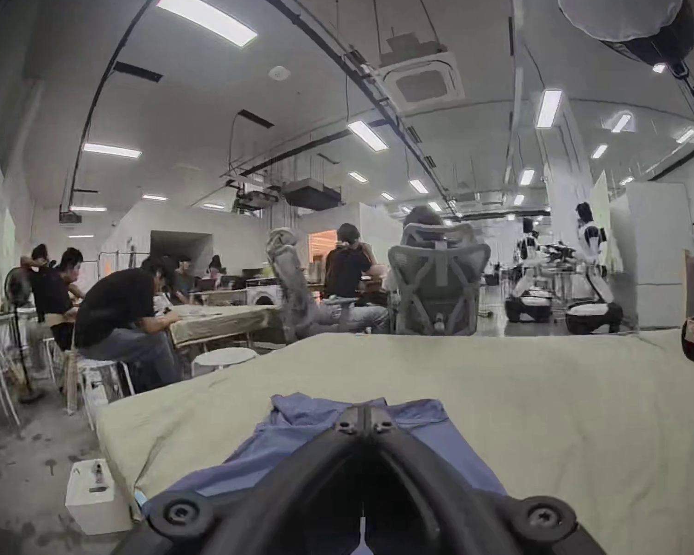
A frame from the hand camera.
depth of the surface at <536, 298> 313.4 cm
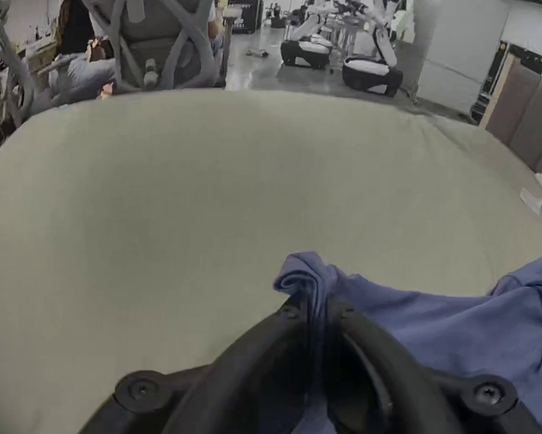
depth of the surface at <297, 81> 233.1 cm
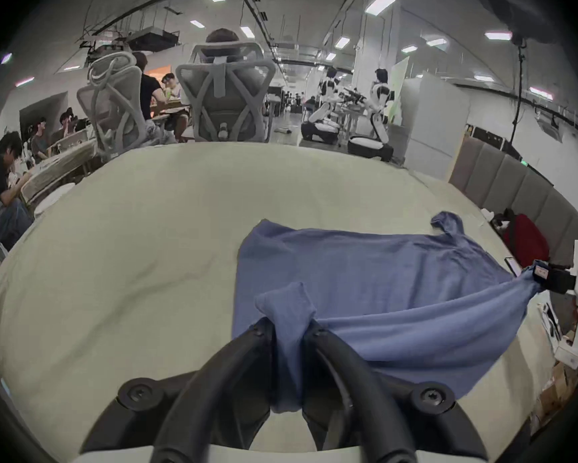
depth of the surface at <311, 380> 6.9 cm
